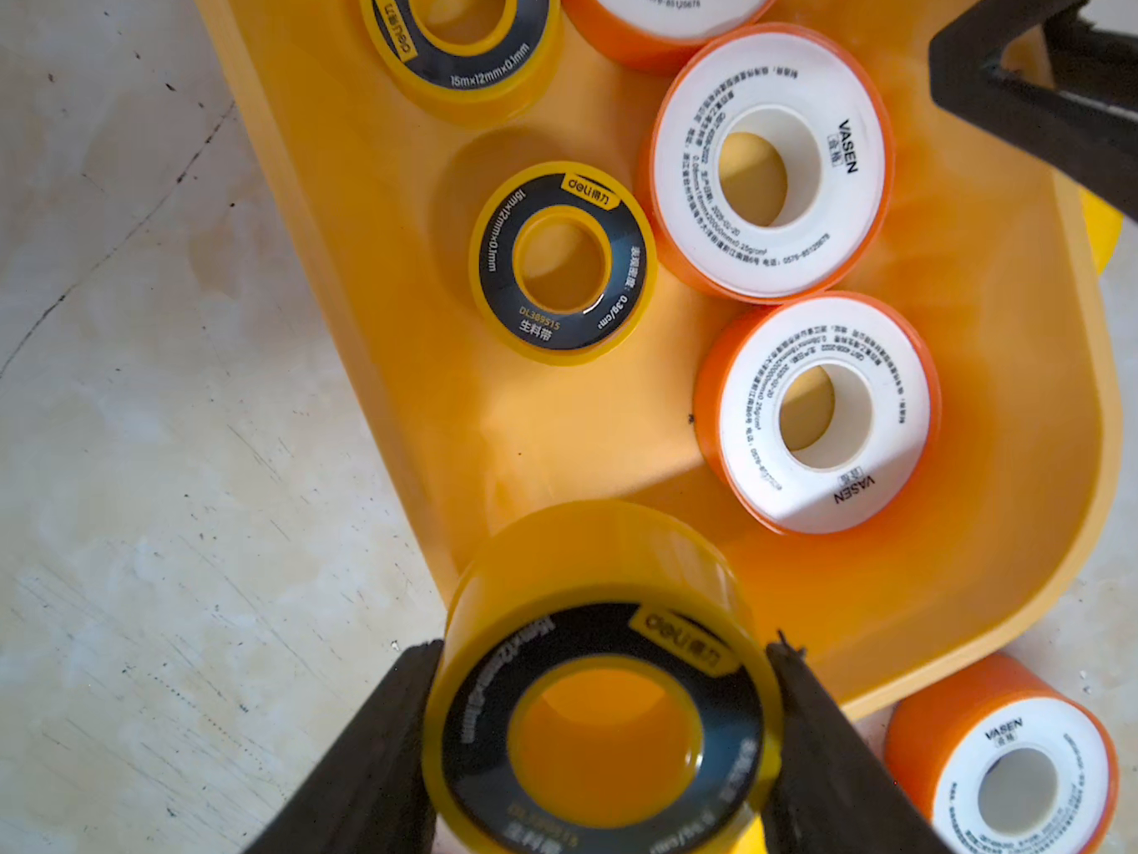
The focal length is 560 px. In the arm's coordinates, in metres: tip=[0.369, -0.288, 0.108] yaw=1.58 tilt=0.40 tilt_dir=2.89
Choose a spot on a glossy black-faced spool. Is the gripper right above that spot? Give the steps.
Glossy black-faced spool: pixel (590, 568)
Spot straight below the gripper: (590, 685)
Error right in the picture ≈ -0.002 m
Error up in the picture ≈ 0.028 m
Picture right, in the arm's axes = (cos(yaw), sin(yaw)) = (cos(1.58), sin(1.58)) = (-0.009, 1.000)
Picture up, in the arm's axes = (-sin(yaw), cos(yaw)) = (-1.000, -0.009)
Move = error right × picture right + error up × picture up = -0.002 × (-0.009, 1.000) + 0.028 × (-1.000, -0.009) = (-0.028, -0.002) m
Target = tip + move = (0.369, -0.288) + (-0.028, -0.002) = (0.341, -0.290) m
Distance to move = √((-0.028)² + (-0.002)²) = 0.028 m
Lined up (within 0.02 m)? 0.028 ≥ 0.02, so no
